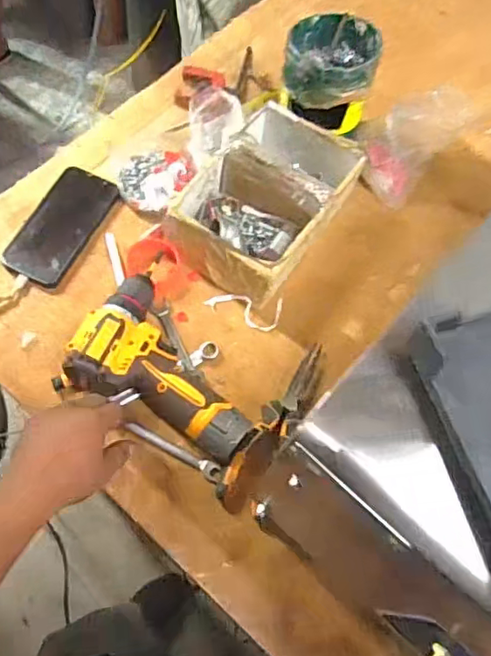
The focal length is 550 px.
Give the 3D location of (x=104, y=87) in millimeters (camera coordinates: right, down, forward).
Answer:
(-450, -756, 1737)

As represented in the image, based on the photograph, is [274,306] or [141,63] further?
[141,63]

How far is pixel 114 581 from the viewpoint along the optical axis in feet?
4.202

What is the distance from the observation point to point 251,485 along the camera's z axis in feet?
1.852

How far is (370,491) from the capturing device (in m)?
0.308

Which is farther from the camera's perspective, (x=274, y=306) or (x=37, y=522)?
(x=274, y=306)

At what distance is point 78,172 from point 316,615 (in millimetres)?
592

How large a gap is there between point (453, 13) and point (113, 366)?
0.787 m

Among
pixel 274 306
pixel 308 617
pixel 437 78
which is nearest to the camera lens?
pixel 308 617

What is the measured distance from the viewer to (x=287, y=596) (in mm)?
545

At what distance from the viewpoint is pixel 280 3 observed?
911mm

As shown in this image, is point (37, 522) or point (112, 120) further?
point (112, 120)

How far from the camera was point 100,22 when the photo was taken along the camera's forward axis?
5.442 feet

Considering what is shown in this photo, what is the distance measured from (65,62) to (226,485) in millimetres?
1793

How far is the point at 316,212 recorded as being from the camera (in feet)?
2.098

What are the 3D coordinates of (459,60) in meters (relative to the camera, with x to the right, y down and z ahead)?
(0.319, -0.403, 0.901)

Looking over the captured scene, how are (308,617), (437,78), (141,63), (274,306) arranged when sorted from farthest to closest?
(141,63)
(437,78)
(274,306)
(308,617)

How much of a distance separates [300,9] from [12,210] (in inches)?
21.90

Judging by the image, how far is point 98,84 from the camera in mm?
1732

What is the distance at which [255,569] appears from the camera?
0.548 meters

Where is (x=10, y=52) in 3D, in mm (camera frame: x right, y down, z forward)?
(-788, -920, 1814)

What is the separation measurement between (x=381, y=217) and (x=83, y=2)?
1.499 metres

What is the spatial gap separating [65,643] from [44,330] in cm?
37.8
